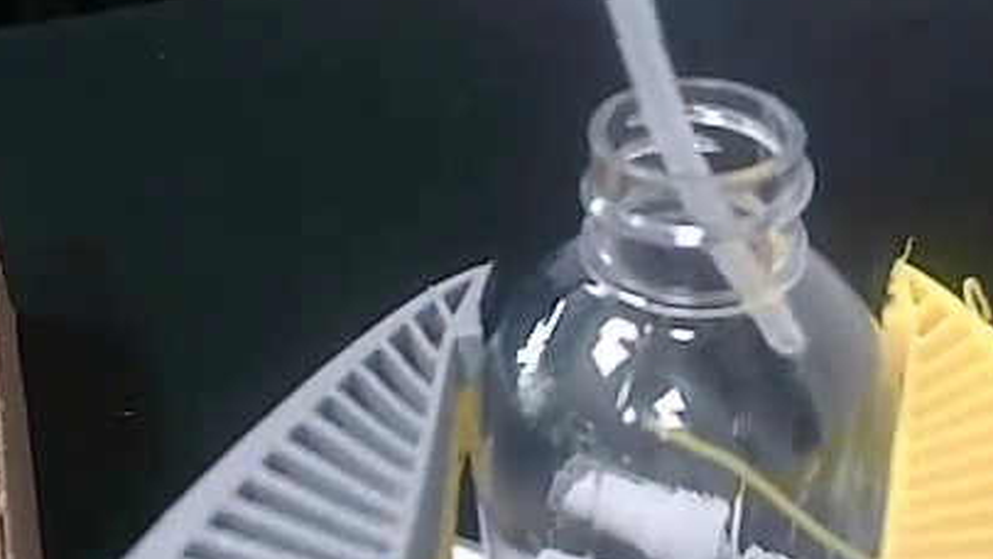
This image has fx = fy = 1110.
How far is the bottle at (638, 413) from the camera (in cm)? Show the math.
Real size ≈ 4.2 cm
Edge pixels: (481, 413), (893, 413)
Apparent size = 893 − 481 = 412 px
Depth = focal length × real size ÷ apparent size = 1110 × 4.2 ÷ 412 = 11.3 cm
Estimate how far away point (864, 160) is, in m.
0.44
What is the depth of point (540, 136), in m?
0.43
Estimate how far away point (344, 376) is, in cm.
10.6
